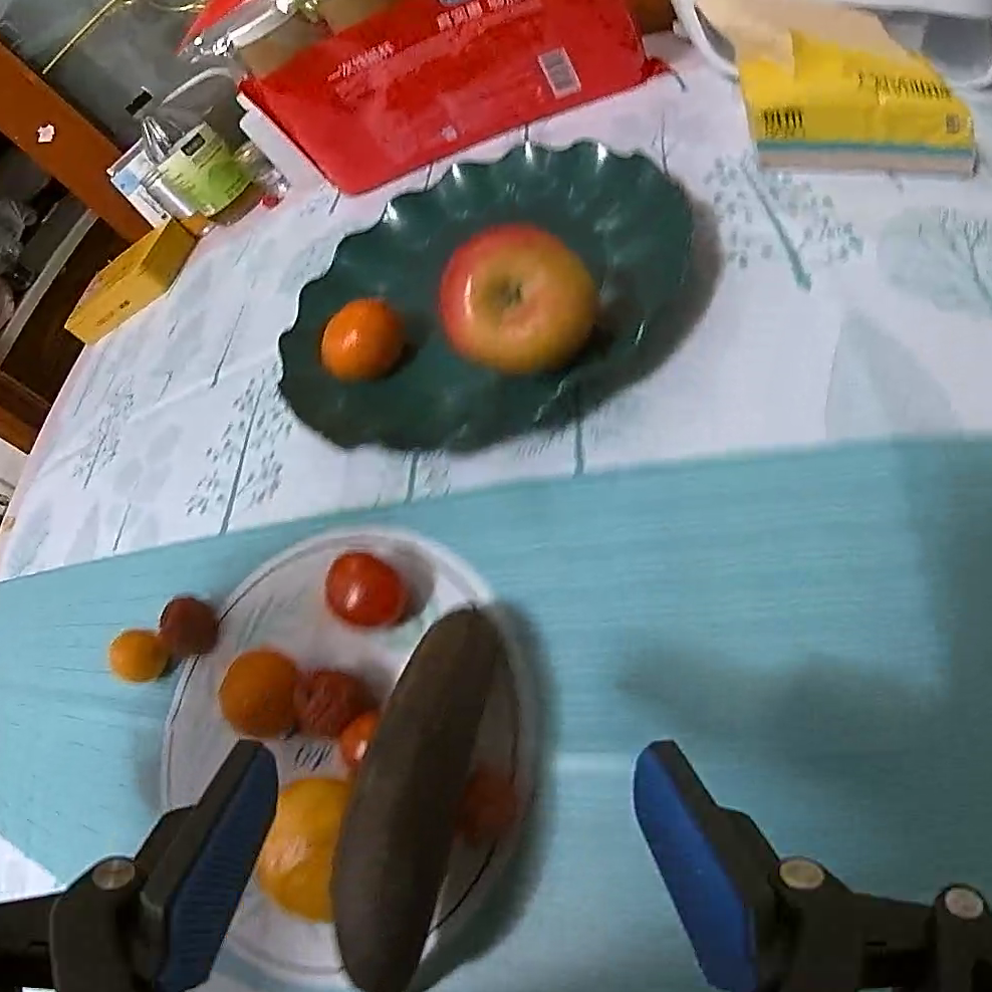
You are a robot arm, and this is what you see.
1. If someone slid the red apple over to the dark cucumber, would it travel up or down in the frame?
down
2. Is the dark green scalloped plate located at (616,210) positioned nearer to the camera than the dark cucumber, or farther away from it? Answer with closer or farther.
farther
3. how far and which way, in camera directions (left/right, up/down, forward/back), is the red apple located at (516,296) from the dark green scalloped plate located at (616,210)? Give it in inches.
left by 2.5, then down by 3.6, then back by 2.3
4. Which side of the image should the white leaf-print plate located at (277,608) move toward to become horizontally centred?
right
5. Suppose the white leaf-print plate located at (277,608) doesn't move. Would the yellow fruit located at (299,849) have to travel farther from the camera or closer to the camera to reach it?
farther
